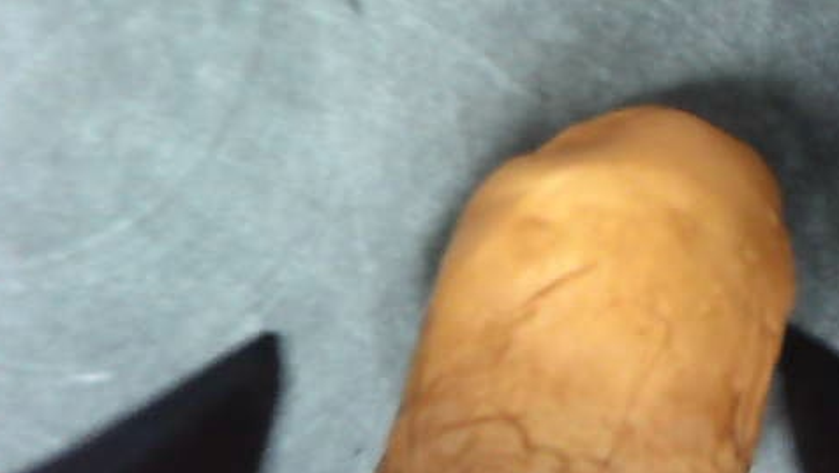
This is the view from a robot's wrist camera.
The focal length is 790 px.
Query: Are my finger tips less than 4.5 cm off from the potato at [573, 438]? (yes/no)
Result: Yes.
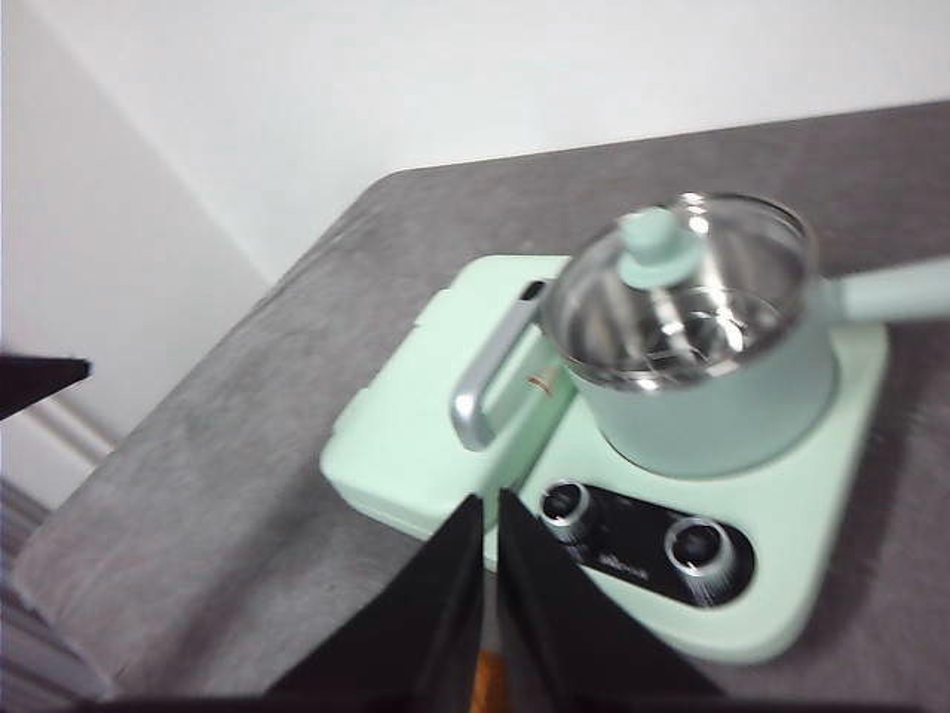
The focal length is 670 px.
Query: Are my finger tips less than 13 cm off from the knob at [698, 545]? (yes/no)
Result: No.
